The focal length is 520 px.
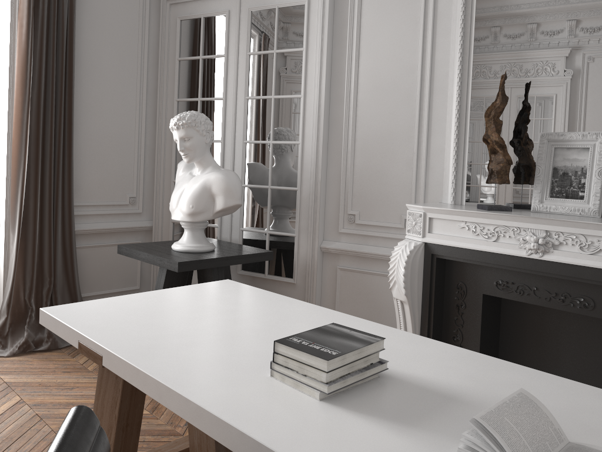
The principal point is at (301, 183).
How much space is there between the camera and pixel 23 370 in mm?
3213

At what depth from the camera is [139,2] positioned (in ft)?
14.1

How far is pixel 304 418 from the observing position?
120 cm

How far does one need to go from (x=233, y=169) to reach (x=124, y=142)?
0.99 meters

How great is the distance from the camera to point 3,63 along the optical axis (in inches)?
146

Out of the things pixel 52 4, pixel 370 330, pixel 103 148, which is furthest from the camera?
pixel 103 148

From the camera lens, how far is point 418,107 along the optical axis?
336 cm

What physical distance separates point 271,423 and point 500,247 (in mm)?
1802

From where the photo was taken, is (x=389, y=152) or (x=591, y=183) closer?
(x=591, y=183)

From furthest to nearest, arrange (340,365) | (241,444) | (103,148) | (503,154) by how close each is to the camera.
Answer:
(103,148), (503,154), (340,365), (241,444)

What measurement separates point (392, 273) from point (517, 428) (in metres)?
1.90

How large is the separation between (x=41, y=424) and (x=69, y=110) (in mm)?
2160

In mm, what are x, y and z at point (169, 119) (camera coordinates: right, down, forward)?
(-1098, -532, 4323)

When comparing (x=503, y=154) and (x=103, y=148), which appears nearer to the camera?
(x=503, y=154)

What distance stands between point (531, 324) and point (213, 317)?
6.10 feet

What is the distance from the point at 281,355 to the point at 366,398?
245 millimetres

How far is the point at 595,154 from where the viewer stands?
263cm

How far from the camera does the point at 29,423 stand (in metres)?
2.58

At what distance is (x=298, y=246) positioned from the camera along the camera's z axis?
12.3 ft

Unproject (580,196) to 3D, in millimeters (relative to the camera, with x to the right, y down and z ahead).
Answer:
(1426, 67, 2650)

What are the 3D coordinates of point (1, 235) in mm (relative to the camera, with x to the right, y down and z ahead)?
(-2136, 370, 3706)

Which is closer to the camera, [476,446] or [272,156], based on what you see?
[476,446]

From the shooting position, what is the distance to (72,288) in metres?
3.88
